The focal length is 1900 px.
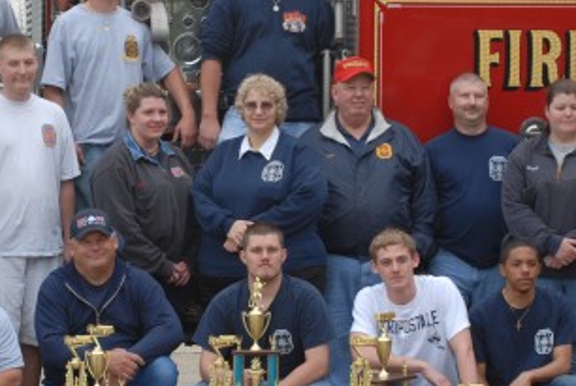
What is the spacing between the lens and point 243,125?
952 centimetres

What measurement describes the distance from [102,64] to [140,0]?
0.43m

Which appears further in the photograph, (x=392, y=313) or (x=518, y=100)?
(x=518, y=100)

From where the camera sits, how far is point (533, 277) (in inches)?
345

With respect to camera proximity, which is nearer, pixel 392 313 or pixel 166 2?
pixel 392 313

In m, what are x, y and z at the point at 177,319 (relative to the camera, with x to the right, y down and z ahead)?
(-0.52, 0.59, 8.93)

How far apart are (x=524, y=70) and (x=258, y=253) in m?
2.28

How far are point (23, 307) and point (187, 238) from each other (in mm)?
894

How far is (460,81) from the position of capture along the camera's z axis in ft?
31.5

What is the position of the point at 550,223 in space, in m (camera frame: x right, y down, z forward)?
(1.28, 0.15, 9.33)

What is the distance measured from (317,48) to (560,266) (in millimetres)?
1729

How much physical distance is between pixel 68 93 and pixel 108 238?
1383 mm

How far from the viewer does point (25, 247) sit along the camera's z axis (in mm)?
9238

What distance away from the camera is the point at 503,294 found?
886cm

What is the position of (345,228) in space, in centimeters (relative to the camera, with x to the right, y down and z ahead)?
(28, 18, 939)

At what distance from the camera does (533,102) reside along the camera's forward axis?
10.1 m

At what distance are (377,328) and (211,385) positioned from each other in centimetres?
92

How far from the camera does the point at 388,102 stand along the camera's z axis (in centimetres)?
999

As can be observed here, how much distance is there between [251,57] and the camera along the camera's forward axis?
9.75 metres

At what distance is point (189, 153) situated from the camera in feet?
33.2
